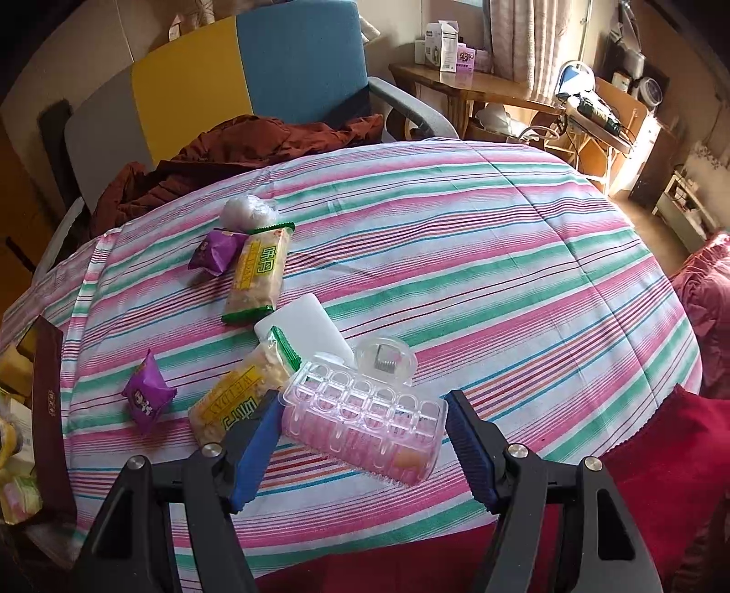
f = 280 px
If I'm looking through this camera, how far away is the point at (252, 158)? Around 426 mm
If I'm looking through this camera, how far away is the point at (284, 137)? Around 451 mm
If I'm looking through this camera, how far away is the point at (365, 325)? Around 227 mm
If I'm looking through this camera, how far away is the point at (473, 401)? Around 190 mm
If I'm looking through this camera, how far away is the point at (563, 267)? Around 252 mm
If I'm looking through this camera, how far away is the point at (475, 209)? Around 297 mm
